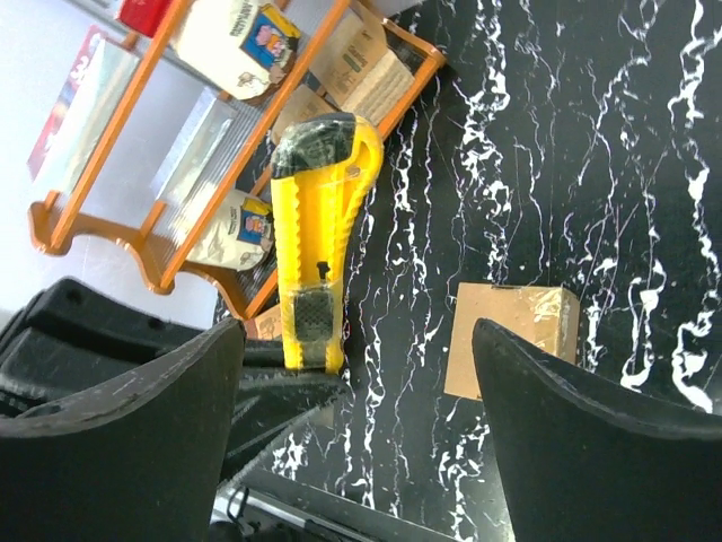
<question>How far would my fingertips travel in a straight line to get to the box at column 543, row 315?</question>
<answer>approx. 29.0 centimetres</answer>
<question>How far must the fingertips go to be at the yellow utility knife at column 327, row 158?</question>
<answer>approx. 5.8 centimetres</answer>
